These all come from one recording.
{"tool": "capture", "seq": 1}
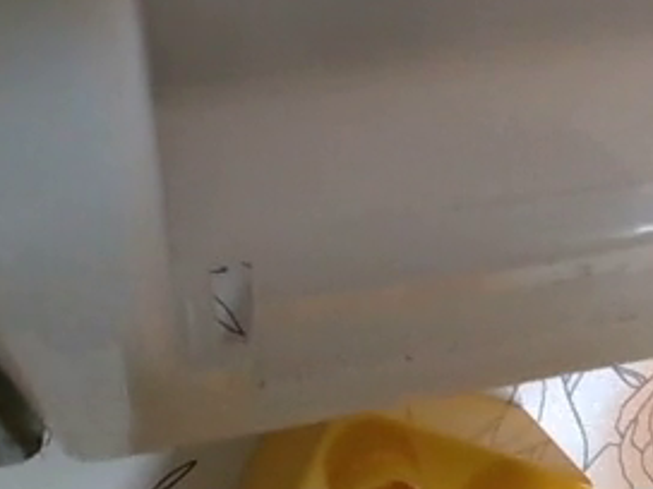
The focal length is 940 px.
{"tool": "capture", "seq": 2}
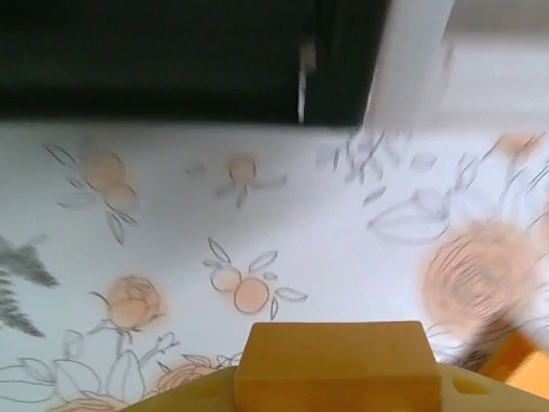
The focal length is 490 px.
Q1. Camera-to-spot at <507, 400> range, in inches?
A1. 2.8 in

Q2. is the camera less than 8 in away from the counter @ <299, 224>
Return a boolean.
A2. True

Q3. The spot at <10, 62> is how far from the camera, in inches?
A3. 4.5 in

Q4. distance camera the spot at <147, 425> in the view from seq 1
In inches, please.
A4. 2.6 in

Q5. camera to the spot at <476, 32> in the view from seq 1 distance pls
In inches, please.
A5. 4.2 in

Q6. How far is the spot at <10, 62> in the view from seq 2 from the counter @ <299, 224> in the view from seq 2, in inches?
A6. 3.5 in

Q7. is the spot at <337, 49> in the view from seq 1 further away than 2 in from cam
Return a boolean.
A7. True

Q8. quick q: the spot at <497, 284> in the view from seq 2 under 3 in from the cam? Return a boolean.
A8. False

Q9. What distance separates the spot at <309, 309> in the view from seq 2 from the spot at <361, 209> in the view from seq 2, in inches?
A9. 1.5 in

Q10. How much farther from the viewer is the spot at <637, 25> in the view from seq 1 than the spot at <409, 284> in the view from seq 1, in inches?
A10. 1.6 in

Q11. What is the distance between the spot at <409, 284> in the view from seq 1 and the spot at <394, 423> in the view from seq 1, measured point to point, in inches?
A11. 1.3 in

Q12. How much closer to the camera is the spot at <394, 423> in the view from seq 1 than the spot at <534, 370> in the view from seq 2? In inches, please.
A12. 2.0 in

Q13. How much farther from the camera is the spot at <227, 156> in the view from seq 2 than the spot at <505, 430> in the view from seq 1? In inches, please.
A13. 1.7 in

